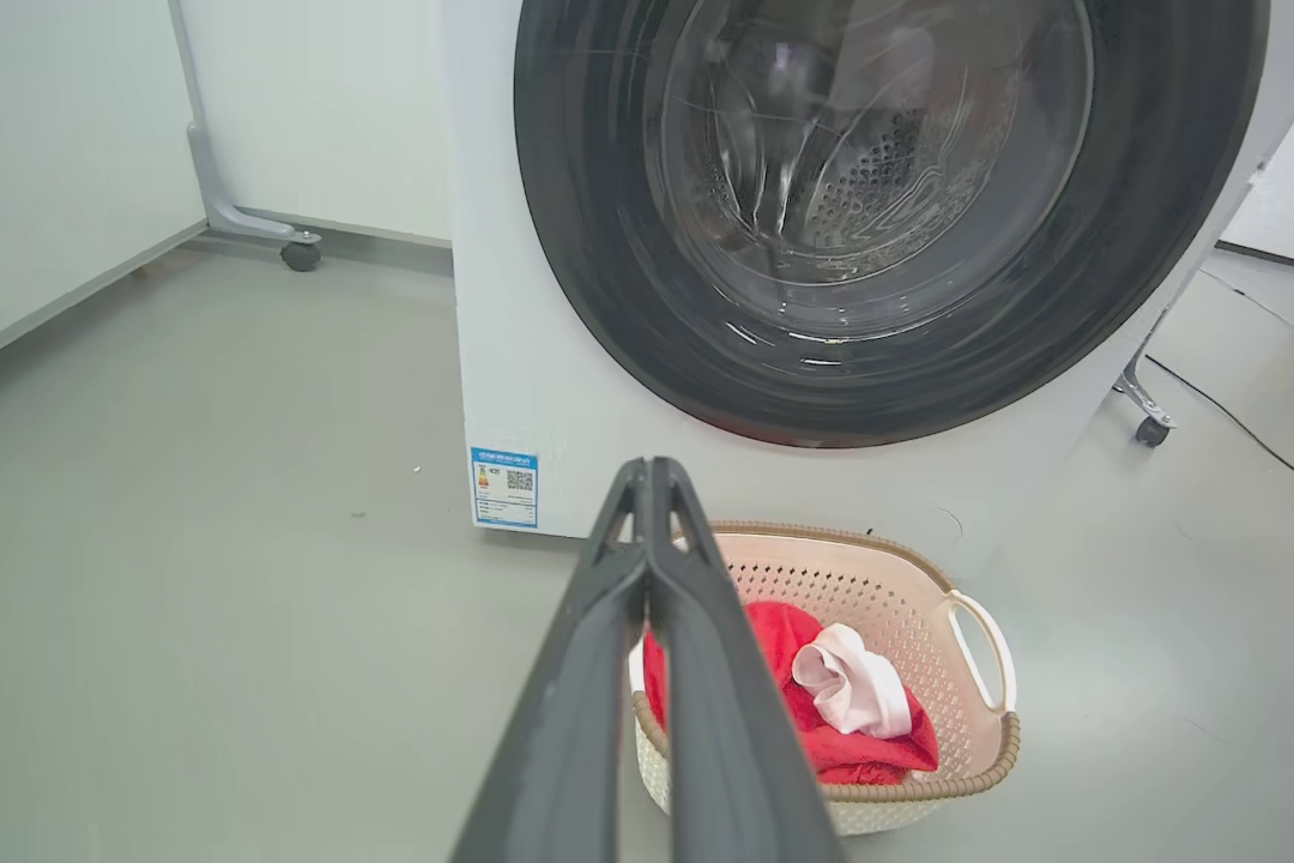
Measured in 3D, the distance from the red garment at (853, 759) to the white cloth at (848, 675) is 2.7 in.
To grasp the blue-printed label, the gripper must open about 2.7 in.
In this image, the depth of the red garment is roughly 17.8 in.
